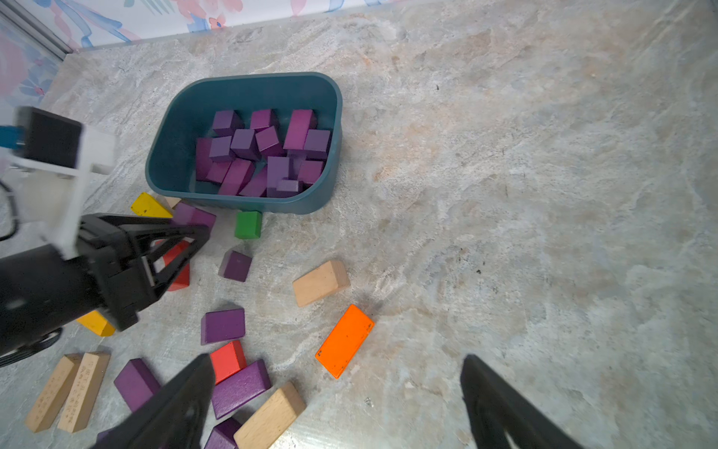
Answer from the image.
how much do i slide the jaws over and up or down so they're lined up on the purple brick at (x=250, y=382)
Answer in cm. 10.2 centimeters to the left, then 18.0 centimeters down
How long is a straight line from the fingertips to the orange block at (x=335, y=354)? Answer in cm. 17.6 centimeters
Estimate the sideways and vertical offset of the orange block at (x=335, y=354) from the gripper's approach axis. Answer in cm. 0.9 centimeters to the left, then 13.6 centimeters down
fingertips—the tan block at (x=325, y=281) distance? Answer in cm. 19.7 centimeters
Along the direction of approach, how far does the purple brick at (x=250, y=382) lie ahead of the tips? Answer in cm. 11.2 centimeters
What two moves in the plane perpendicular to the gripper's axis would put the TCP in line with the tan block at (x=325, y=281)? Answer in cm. 2.2 centimeters to the left, then 9.7 centimeters down
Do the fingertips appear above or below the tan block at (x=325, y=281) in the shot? below
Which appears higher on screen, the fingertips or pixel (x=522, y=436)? the fingertips
